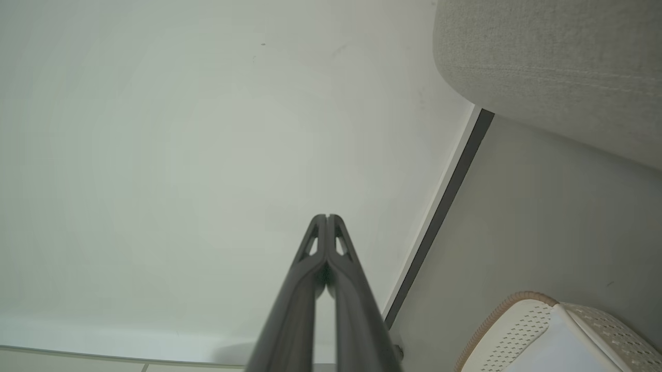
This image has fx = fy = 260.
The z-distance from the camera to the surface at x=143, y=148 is 0.617 m.
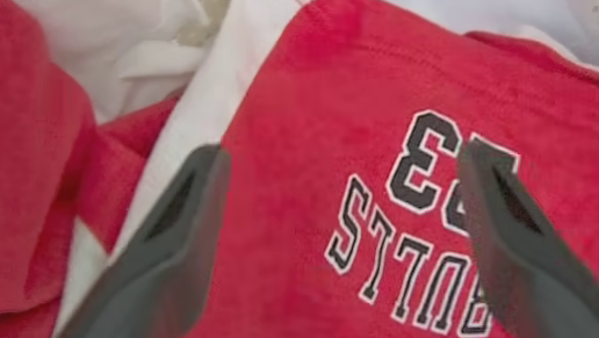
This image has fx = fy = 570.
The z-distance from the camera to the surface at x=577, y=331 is 0.069 m.
